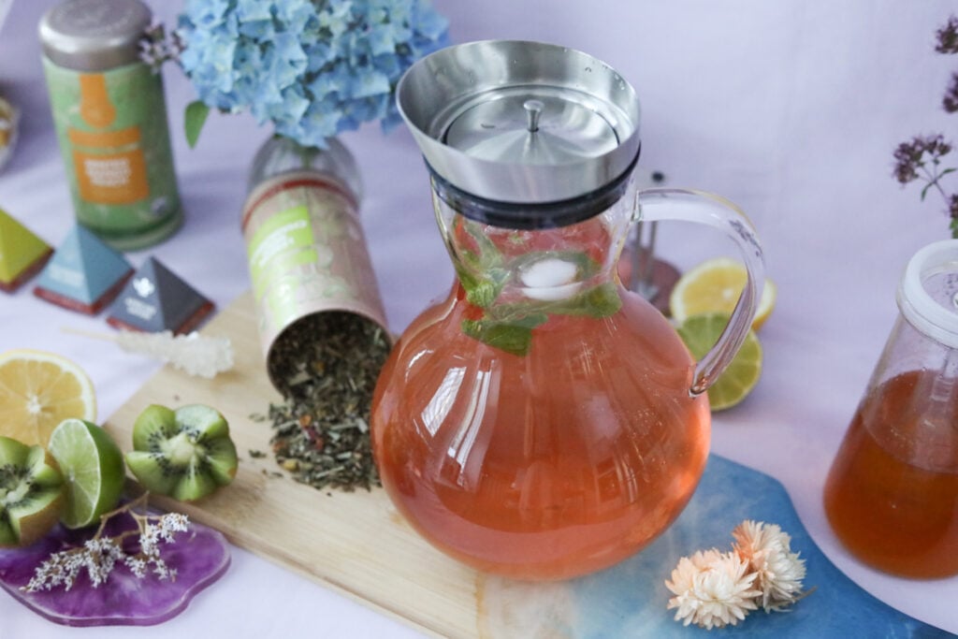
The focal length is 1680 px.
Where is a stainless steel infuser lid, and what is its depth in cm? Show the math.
Location: (521, 121)
Endpoints: (397, 97), (638, 137)
Size in pixels = √((638 − 397)² + (137 − 97)²) = 244 px
Real size ≈ 10.0 cm
Distance = focal length × real size ÷ size in pixels = 1680 × 10.0 ÷ 244 = 68.9 cm
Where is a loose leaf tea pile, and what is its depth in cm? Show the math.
Location: (326, 398)
Endpoints: (323, 487), (330, 312)
Size in pixels = √((330 − 323)² + (487 − 312)²) = 175 px
Real size ≈ 9.3 cm
Distance = focal length × real size ÷ size in pixels = 1680 × 9.3 ÷ 175 = 89.3 cm
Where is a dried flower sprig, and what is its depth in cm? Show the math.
Location: (114, 551)
Endpoints: (22, 589), (189, 522)
Size in pixels = √((189 − 22)² + (589 − 522)²) = 180 px
Real size ≈ 8.5 cm
Distance = focal length × real size ÷ size in pixels = 1680 × 8.5 ÷ 180 = 79.3 cm
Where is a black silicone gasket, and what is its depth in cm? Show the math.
Location: (531, 210)
Endpoints: (443, 201), (624, 194)
Size in pixels = √((624 − 443)² + (201 − 194)²) = 181 px
Real size ≈ 7.2 cm
Distance = focal length × real size ÷ size in pixels = 1680 × 7.2 ÷ 181 = 66.8 cm
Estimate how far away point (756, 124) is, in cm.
98.6
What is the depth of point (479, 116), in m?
0.70
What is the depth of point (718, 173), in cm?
101.3
